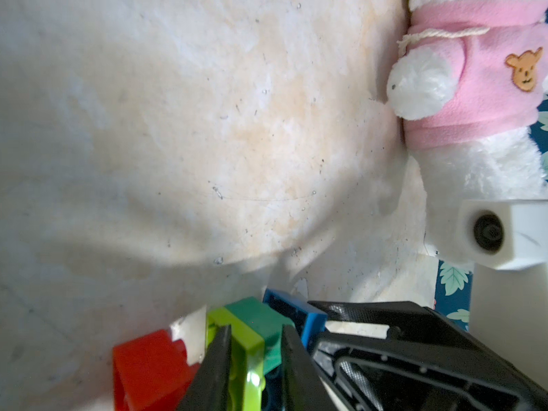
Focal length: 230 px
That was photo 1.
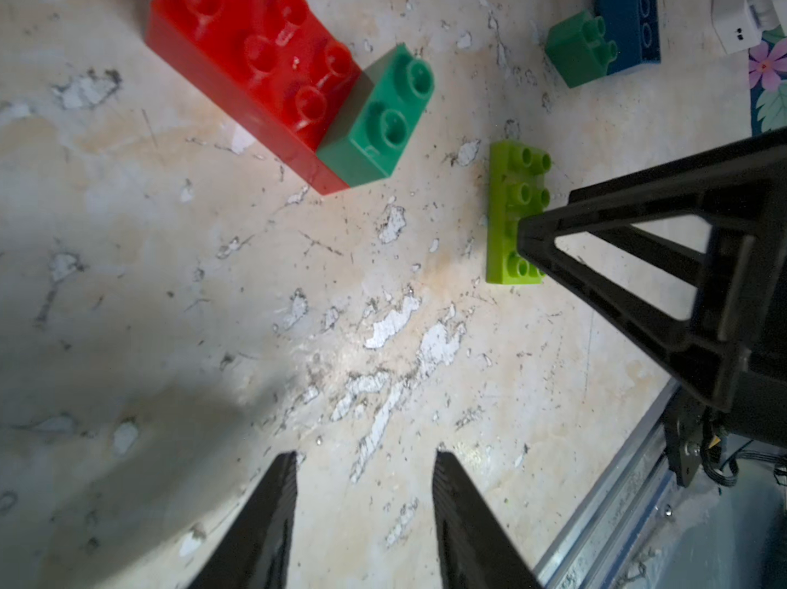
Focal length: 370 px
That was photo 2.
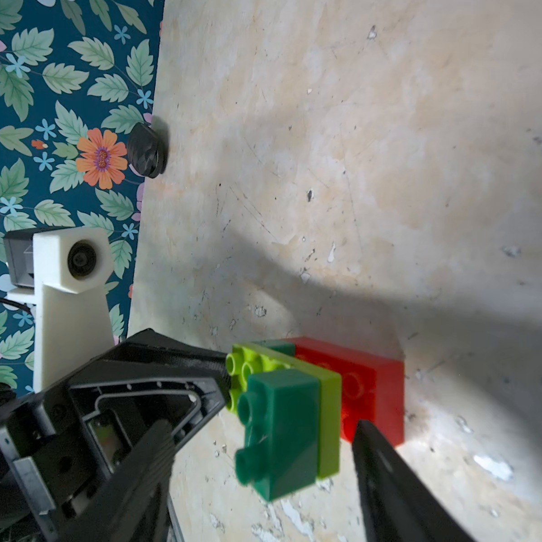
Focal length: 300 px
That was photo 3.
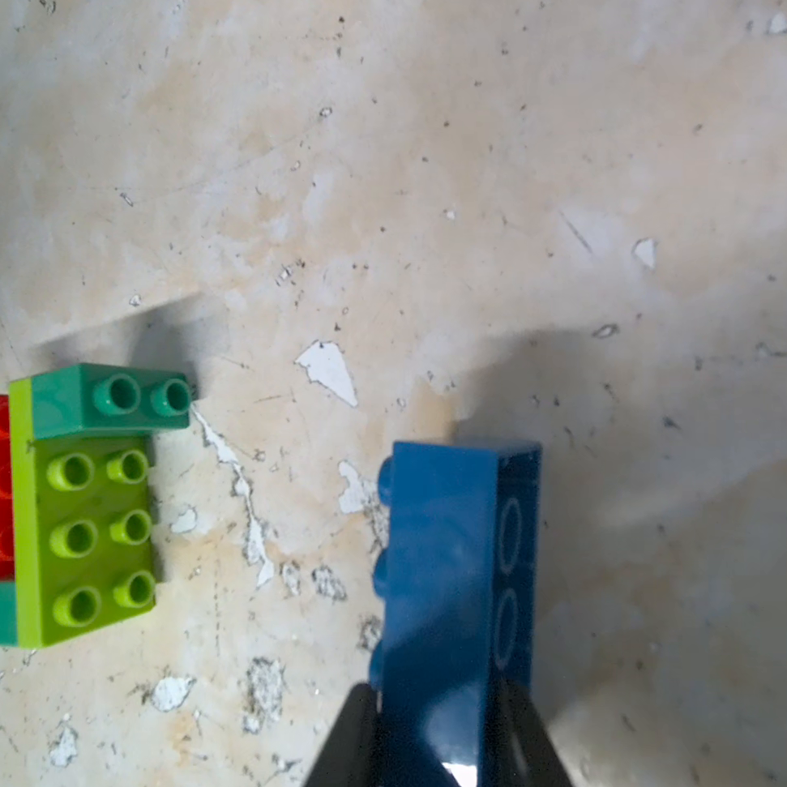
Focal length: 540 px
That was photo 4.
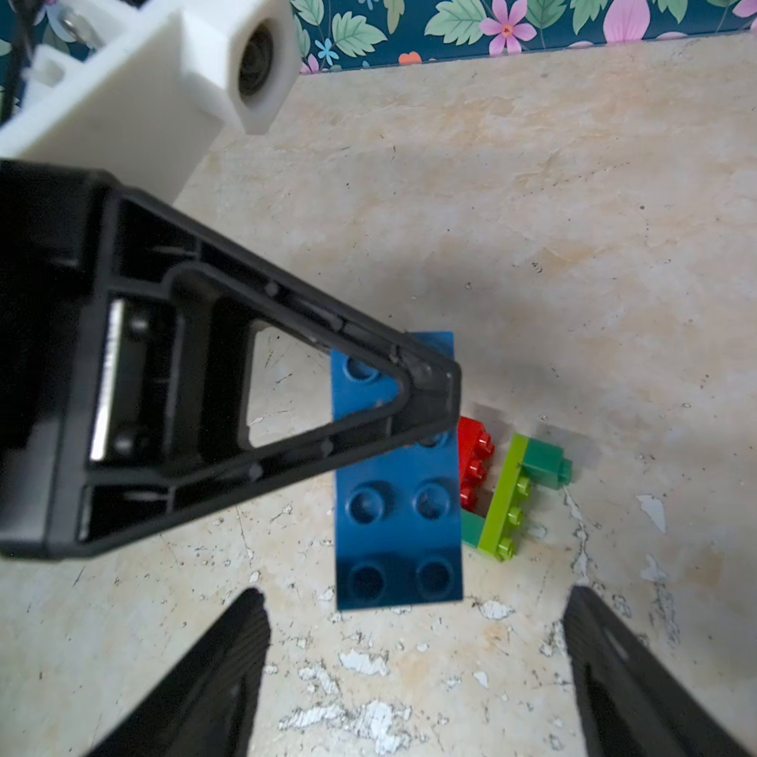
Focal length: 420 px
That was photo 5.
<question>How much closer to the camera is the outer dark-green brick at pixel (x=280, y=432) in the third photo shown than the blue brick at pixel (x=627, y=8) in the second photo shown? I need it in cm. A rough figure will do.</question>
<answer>13 cm</answer>
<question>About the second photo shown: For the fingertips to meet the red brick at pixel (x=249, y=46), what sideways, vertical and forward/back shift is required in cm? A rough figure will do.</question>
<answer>Left: 3 cm, up: 9 cm, forward: 4 cm</answer>
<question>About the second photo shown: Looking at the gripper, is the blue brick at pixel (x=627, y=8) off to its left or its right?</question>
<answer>Right</answer>
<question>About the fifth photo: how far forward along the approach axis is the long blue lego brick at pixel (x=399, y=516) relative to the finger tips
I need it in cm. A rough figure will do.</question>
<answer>2 cm</answer>
